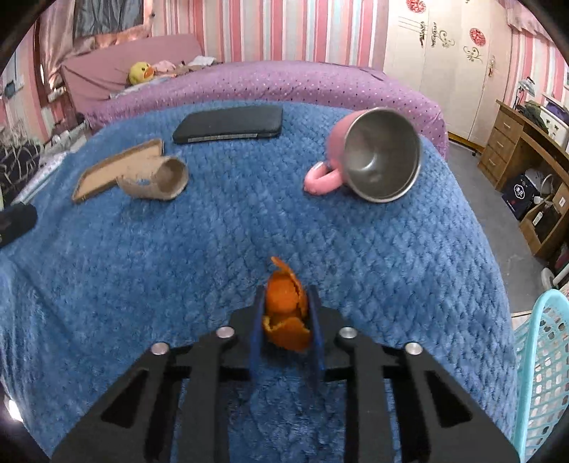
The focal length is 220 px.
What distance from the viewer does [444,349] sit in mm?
91

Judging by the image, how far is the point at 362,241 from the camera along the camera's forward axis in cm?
14.7

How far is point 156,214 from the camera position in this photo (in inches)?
6.74

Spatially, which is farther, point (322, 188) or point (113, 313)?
point (322, 188)

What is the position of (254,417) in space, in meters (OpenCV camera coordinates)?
(-0.015, 0.089, 0.078)

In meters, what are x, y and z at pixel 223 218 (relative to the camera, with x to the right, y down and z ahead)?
(-0.049, -0.012, 0.167)

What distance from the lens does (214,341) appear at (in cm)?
6.9

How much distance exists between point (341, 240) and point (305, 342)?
0.079 meters

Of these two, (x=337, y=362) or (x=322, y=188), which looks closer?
(x=337, y=362)

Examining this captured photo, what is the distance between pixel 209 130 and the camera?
0.254 metres

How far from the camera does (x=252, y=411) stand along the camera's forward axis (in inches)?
3.16

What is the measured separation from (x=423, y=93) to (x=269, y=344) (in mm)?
2471

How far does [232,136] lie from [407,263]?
23.9cm

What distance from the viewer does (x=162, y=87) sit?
2.925 feet

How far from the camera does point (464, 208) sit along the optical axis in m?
0.175

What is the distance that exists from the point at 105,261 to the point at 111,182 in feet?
0.421

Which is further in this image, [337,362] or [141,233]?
[141,233]
